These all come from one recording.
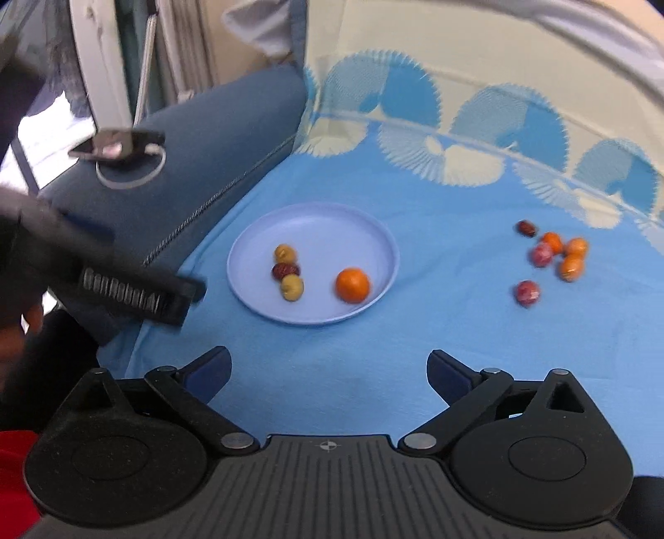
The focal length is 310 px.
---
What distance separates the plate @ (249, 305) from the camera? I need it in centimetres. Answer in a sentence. The camera sees the plate @ (249, 305) at a depth of 31.5 centimeters.
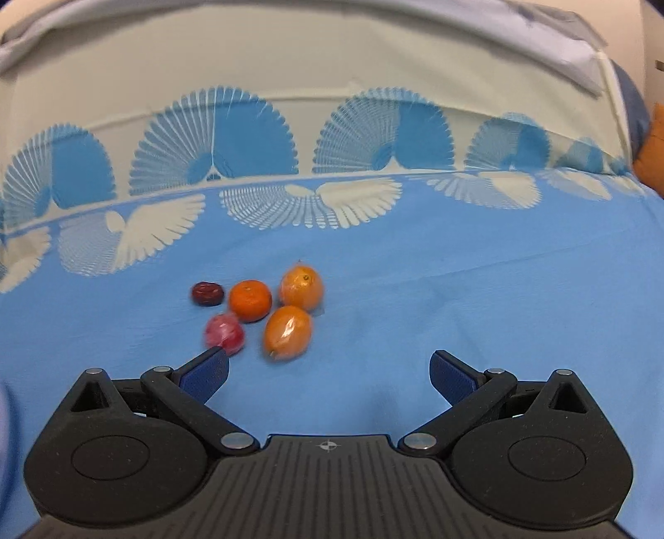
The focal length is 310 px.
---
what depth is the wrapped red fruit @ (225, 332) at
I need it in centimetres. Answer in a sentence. The wrapped red fruit @ (225, 332) sits 21.9 centimeters from the camera.
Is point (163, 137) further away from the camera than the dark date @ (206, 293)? yes
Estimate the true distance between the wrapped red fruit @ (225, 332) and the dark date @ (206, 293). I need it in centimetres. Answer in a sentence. The distance separating the wrapped red fruit @ (225, 332) and the dark date @ (206, 293) is roughly 6.3 centimeters.
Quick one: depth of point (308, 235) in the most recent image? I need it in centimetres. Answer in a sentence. Relative to the camera, point (308, 235) in the most recent image sits at a depth of 35.4 centimeters.
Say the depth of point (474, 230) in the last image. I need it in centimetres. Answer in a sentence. The distance from the camera to point (474, 230) in the last image is 35.9 centimeters.
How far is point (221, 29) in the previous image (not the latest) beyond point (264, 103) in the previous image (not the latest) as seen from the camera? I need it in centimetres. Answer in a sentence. The depth of point (221, 29) in the previous image (not the latest) exceeds that of point (264, 103) in the previous image (not the latest) by 26.1 centimeters.
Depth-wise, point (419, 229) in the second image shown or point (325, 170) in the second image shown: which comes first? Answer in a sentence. Of point (419, 229) in the second image shown and point (325, 170) in the second image shown, nearest the camera position is point (419, 229) in the second image shown.
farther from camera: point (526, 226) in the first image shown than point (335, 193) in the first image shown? no
